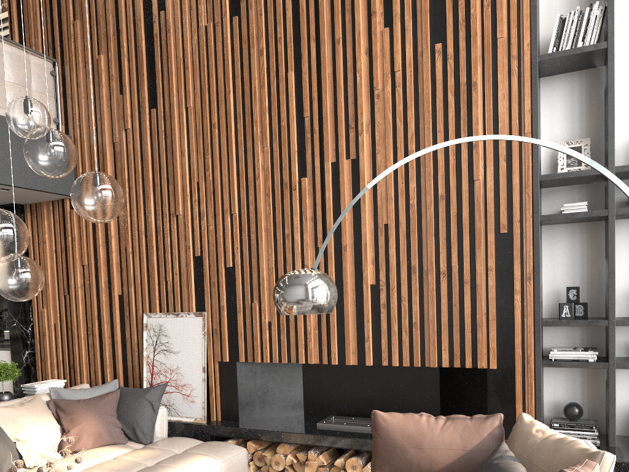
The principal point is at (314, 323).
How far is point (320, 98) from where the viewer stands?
14.0 ft

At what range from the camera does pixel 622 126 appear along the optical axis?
3.83 metres

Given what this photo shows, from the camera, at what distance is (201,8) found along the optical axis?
4.65 meters

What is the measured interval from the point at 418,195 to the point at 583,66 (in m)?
1.46

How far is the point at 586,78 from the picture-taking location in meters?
3.90

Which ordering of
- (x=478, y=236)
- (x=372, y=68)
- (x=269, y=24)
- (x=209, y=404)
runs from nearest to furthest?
(x=478, y=236), (x=372, y=68), (x=269, y=24), (x=209, y=404)

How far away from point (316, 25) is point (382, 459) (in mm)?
3348

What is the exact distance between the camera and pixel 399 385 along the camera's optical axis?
4619 mm

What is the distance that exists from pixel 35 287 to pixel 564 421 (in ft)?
11.7

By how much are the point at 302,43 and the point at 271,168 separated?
0.99 meters

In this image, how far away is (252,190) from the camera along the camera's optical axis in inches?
180

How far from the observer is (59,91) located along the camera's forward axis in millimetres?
5433

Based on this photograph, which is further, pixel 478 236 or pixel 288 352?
pixel 288 352

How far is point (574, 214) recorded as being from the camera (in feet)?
12.1

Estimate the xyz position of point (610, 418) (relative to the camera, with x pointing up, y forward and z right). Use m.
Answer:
(-0.65, 3.68, 2.03)

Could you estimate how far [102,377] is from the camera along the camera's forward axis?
548 centimetres

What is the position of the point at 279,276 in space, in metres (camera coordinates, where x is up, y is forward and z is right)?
(0.40, 4.52, -0.30)

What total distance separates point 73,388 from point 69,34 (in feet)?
11.4

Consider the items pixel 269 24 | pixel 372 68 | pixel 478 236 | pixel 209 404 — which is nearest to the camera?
pixel 478 236

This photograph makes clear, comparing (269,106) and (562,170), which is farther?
(269,106)

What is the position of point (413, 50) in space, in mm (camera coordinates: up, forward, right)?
(1999, 3932, 721)

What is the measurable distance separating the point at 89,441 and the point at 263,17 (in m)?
3.75

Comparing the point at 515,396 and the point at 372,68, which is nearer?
the point at 515,396
